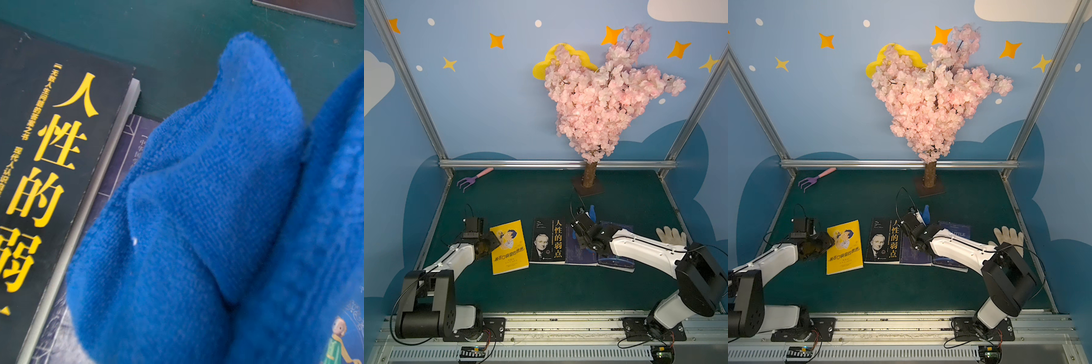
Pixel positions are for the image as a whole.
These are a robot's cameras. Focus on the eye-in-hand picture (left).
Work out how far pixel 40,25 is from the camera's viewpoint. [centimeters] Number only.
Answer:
19.8
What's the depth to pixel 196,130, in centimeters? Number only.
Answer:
7.5
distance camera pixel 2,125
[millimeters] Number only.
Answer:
161
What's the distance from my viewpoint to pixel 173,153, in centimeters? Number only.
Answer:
7.8
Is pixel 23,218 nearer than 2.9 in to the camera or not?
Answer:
no
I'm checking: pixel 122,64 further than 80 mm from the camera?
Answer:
yes
